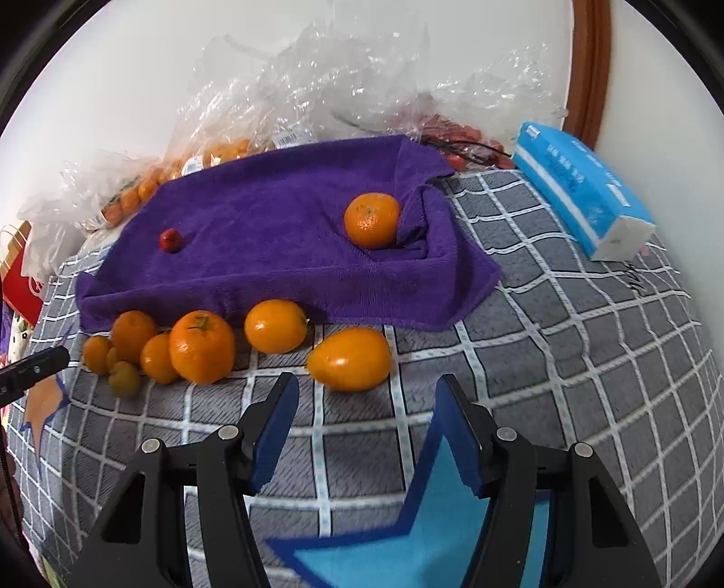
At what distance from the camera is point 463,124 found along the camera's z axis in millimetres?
303

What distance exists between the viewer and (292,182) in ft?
0.903

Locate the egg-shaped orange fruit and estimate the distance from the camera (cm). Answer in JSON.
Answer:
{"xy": [349, 358], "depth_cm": 12.9}

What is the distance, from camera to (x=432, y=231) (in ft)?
0.557

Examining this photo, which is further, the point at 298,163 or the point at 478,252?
the point at 298,163

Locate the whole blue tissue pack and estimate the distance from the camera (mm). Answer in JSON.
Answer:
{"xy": [583, 190], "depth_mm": 165}

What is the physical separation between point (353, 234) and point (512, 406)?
0.482 ft

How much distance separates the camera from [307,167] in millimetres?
278

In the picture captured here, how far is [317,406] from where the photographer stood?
0.453 ft

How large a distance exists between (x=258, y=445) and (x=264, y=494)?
0.243ft

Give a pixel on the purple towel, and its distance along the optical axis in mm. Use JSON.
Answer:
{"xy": [271, 217], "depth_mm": 241}

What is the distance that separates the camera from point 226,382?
0.490 ft

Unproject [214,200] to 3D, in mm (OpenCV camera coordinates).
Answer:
(-183, -129, 279)

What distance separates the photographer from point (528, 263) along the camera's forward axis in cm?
18.1

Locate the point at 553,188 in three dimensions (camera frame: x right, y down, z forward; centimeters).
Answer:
(17.4, -11.2, 20.1)

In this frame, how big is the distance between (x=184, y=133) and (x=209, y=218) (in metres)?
0.203

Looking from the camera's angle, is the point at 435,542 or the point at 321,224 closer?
the point at 435,542

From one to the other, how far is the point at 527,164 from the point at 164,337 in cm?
35.6

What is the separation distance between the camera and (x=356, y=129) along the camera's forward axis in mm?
288

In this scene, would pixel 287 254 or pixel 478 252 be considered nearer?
pixel 478 252
